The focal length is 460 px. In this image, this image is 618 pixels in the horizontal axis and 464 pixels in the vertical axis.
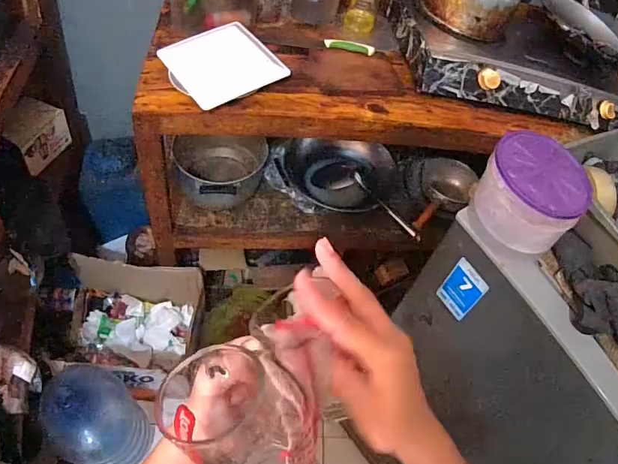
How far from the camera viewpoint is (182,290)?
4.884 ft

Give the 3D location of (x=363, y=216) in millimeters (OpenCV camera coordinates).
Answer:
(152, -42, 1289)

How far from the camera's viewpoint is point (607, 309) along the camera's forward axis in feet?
1.730

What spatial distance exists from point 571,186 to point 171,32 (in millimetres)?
910

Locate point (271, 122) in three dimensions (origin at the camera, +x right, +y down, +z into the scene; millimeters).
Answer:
(-74, -216, 896)

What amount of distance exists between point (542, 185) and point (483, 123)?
0.515 metres

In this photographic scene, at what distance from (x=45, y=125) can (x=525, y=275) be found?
1269 mm

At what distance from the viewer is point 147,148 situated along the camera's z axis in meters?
0.919

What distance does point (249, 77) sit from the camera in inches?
33.04

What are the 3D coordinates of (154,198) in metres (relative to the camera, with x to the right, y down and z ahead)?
(-0.367, -0.082, 1.054)

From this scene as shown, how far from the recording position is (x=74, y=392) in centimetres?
100.0

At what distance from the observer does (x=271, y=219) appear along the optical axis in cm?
128.6

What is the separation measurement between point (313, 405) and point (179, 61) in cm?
76.3

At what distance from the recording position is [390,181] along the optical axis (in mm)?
1341

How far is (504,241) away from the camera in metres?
0.579

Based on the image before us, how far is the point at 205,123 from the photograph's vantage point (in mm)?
879

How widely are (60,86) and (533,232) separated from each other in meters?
1.270
